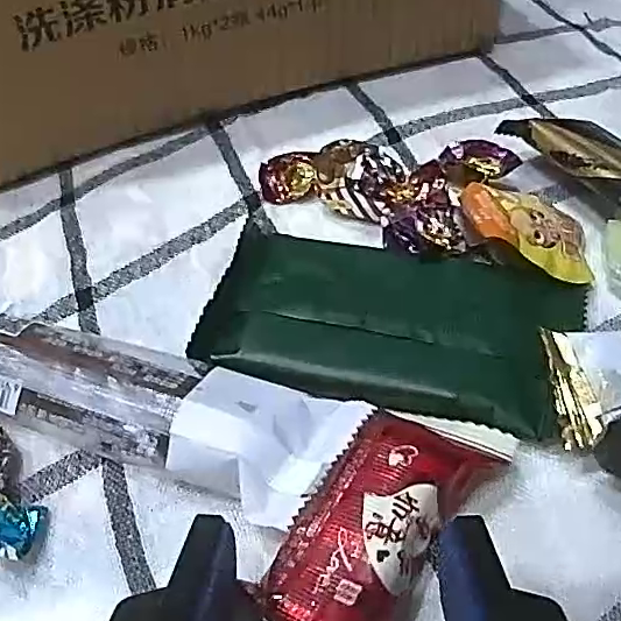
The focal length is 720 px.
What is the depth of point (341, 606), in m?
0.115
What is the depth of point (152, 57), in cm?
21.8
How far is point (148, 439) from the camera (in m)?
0.145
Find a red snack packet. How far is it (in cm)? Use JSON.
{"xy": [322, 611], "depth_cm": 11.5}
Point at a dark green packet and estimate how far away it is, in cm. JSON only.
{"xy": [316, 316], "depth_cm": 16.6}
